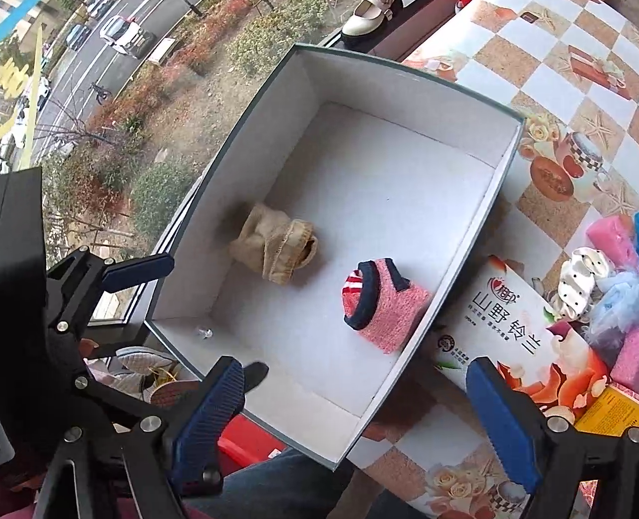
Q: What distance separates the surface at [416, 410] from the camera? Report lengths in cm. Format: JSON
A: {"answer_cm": 25.6}
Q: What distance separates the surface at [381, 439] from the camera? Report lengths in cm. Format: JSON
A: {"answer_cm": 26.0}
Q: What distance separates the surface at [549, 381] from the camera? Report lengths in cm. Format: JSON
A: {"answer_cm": 16.6}
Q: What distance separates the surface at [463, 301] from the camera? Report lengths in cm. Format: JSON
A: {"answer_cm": 19.8}
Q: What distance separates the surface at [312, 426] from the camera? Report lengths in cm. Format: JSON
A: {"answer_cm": 22.4}
